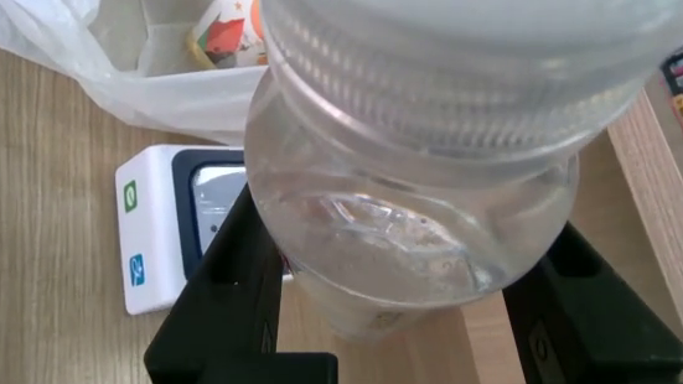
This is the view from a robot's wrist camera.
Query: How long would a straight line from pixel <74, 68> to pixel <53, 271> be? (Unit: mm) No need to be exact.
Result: 115 millimeters
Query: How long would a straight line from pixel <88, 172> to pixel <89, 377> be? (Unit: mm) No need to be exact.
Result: 122 millimeters
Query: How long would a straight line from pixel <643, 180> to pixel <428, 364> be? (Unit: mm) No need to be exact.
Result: 267 millimeters
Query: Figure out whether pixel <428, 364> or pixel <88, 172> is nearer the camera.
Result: Pixel <88, 172>
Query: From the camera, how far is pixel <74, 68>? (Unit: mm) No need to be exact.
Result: 213 millimeters
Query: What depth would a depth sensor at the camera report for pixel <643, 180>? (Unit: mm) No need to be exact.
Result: 249 millimeters
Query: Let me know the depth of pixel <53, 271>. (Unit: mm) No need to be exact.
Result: 232 millimeters
